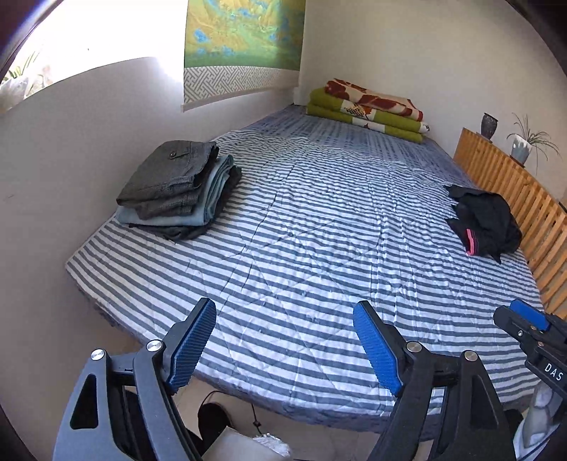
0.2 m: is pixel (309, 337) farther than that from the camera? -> yes
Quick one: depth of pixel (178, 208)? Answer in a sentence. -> That's 0.398 m.
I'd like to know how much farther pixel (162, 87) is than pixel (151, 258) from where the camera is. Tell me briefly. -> Estimated 0.070 m.
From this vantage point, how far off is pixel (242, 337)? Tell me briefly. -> 0.285 m, roughly.
